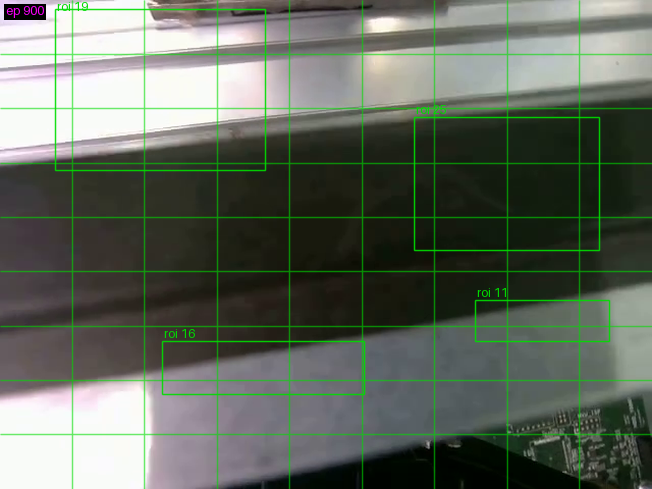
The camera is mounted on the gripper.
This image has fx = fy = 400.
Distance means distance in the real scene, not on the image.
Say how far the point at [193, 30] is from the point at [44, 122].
86mm.
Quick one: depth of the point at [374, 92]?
215mm.
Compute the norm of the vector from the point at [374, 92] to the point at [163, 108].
109mm.
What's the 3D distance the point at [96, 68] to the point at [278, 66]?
90mm.
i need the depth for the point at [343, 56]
215mm.
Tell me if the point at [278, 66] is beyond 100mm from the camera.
Yes.
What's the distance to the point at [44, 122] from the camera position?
192mm.
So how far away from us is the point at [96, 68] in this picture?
198mm.
